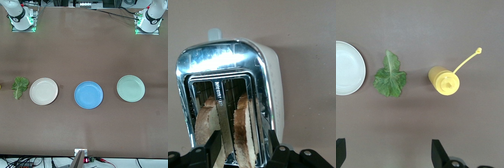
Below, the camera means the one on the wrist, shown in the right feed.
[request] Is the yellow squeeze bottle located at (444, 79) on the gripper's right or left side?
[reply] Right
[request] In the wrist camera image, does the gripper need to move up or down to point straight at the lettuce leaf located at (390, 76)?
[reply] Up
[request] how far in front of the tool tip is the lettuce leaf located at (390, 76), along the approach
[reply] 37.7cm
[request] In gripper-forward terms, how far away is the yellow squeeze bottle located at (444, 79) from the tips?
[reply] 21.1cm
